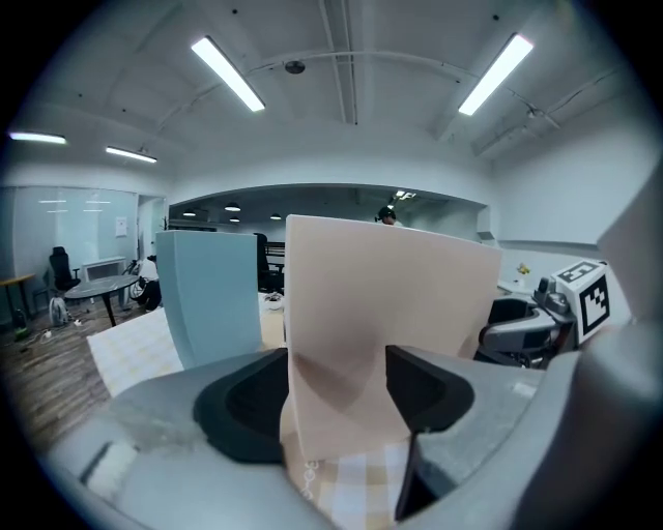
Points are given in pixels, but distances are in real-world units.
Can you measure the point at (434, 186) to the point at (431, 136)?
=> 3.3 feet.
Is the point at (259, 167) or is the point at (434, 186) the farther one from the camera?
=> The point at (259, 167).
Check the photo: how much farther is the point at (224, 181) than the point at (431, 136)?
=> 2.2 feet.
Would the point at (230, 154) be farther from the viewpoint than the point at (393, 135)?
=> Yes.
depth from camera for the point at (278, 154)
=> 8.1 feet.
Distance, the point at (224, 181) to the point at (259, 167)?
=> 3.1 feet.
